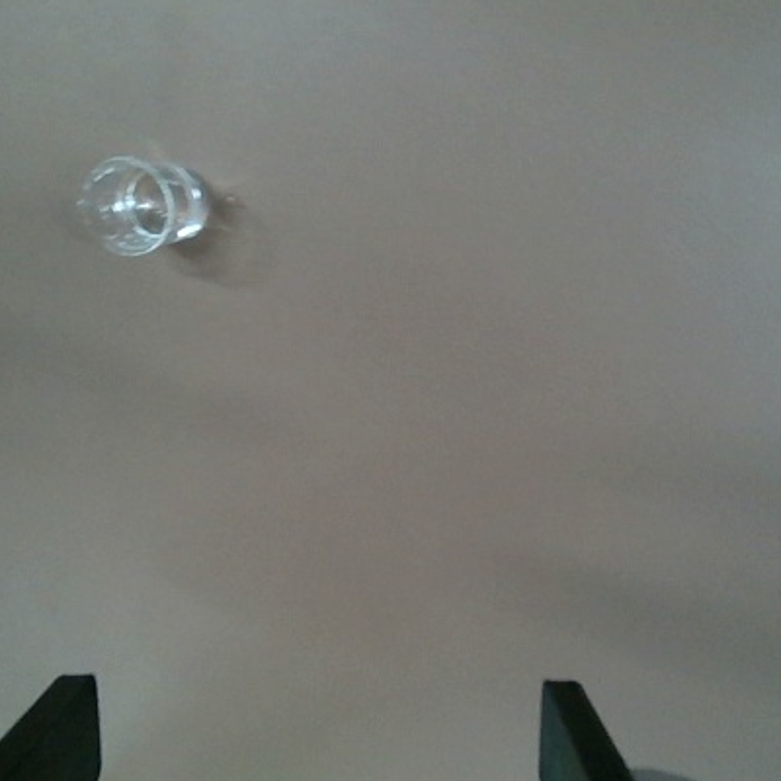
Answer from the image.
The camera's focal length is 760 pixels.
**Question:** Find the tumbler. Give the pixel, then the depth in inches. If something is missing from the image, reply "NOT_FOUND".
**Answer:** [139, 205], 17.2 inches

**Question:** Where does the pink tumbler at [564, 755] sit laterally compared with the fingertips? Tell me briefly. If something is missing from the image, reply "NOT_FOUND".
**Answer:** NOT_FOUND

